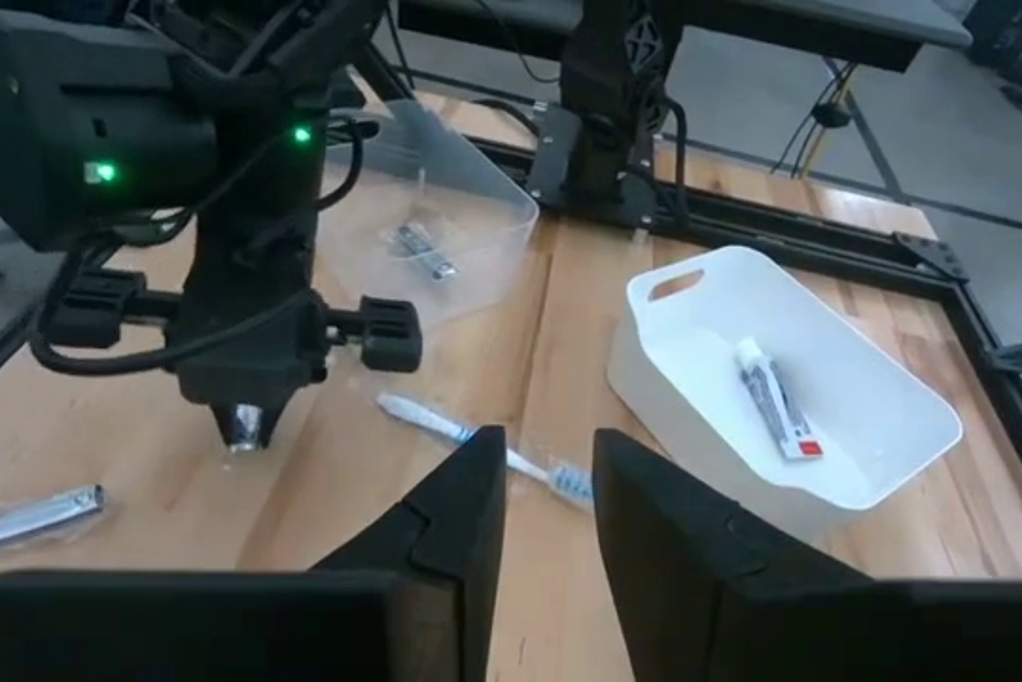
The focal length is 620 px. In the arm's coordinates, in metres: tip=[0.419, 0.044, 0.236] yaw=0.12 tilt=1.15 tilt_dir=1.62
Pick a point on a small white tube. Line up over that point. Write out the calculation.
Small white tube: at (786, 423)
Where the gripper would land: below the image
Gap right in the image: about 0.228 m
Gap up in the image: about 0.203 m
Image right, in the arm's axes = (cos(yaw), sin(yaw)) = (cos(0.12), sin(0.12)) = (0.993, 0.120)
Image up, in the arm's axes = (-sin(yaw), cos(yaw)) = (-0.120, 0.993)
Move = gap right * image right + gap up * image up = 0.228 * (0.993, 0.120) + 0.203 * (-0.120, 0.993) = (0.202, 0.229) m
Goal = tip + move = (0.419, 0.044) + (0.202, 0.229) = (0.621, 0.273) m
Length of the move = sqrt(0.202^2 + 0.229^2) = 0.305 m
Lined up before moving (within 0.02 m)? 0.305 >= 0.02, so no
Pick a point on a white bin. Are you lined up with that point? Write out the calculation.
White bin: at (888, 425)
Where the gripper would land: below the image
Gap right in the image: about 0.280 m
Gap up in the image: about 0.186 m
Image right, in the arm's axes = (cos(yaw), sin(yaw)) = (cos(0.12), sin(0.12)) = (0.993, 0.120)
Image up, in the arm's axes = (-sin(yaw), cos(yaw)) = (-0.120, 0.993)
Move = gap right * image right + gap up * image up = 0.280 * (0.993, 0.120) + 0.186 * (-0.120, 0.993) = (0.256, 0.218) m
Goal = tip + move = (0.419, 0.044) + (0.256, 0.218) = (0.675, 0.262) m
Length of the move = sqrt(0.256^2 + 0.218^2) = 0.336 m
Lined up (within 0.02 m)? 0.336 >= 0.02, so no
